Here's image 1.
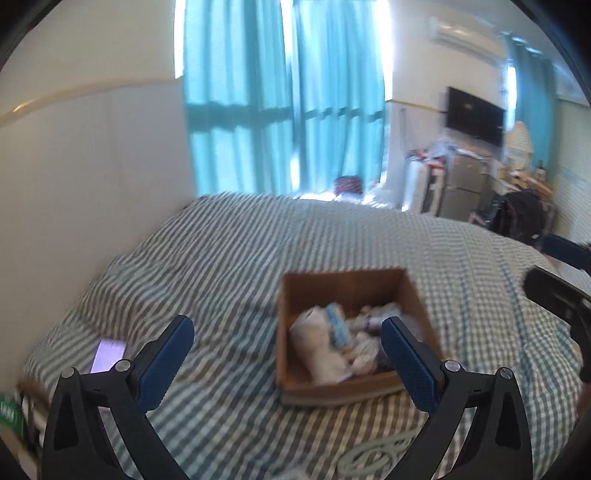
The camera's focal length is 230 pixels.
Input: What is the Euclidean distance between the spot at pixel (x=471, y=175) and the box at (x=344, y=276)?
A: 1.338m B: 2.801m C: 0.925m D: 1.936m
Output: D
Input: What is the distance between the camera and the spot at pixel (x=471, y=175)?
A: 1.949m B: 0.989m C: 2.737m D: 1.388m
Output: D
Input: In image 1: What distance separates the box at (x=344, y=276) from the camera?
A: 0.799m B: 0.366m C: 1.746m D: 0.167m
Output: B
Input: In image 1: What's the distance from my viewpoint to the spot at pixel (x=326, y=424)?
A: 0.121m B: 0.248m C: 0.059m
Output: B
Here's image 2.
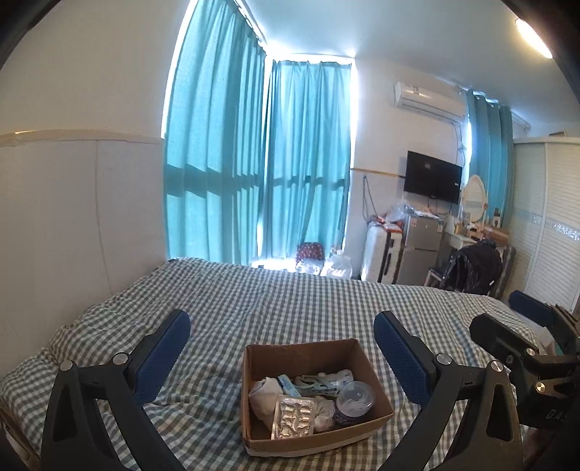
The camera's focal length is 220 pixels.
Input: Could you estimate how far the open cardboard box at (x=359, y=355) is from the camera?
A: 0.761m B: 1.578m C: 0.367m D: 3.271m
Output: C
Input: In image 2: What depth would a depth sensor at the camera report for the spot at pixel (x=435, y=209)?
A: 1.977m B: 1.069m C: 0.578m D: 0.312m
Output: A
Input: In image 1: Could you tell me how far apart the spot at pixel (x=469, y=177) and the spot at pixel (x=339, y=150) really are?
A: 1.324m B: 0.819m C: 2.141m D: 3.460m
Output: A
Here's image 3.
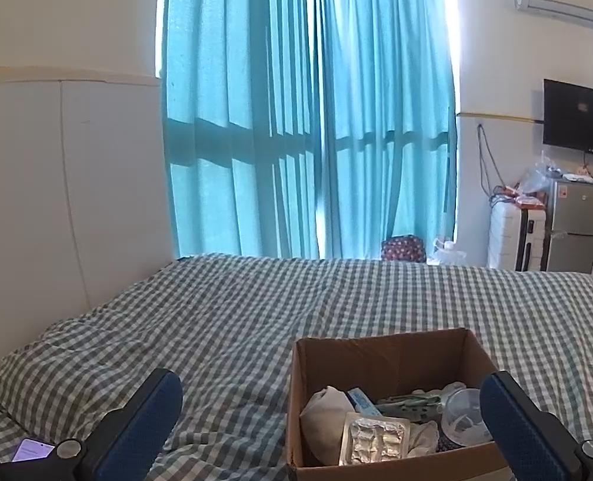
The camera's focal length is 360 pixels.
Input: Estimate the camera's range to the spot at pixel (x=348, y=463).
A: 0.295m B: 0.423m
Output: A
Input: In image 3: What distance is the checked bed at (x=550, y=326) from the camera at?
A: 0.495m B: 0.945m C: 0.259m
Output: A
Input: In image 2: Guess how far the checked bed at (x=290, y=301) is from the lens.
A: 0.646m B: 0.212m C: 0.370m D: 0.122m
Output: A
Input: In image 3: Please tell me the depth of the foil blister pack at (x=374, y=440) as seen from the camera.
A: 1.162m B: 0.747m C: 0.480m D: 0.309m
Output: D
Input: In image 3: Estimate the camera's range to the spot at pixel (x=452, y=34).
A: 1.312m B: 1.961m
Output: B
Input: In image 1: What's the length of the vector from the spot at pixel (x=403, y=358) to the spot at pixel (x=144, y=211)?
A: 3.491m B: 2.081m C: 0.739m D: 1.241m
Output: C
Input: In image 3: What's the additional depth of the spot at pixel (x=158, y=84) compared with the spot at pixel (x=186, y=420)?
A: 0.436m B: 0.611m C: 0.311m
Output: A
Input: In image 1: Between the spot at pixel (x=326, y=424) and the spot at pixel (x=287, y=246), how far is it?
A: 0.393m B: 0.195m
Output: A
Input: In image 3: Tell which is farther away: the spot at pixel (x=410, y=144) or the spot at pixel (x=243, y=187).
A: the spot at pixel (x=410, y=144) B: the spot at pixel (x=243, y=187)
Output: A
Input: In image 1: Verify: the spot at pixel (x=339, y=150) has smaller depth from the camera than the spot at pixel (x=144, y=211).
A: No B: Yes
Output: A
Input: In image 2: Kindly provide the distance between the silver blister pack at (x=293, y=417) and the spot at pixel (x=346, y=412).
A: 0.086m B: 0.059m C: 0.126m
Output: A
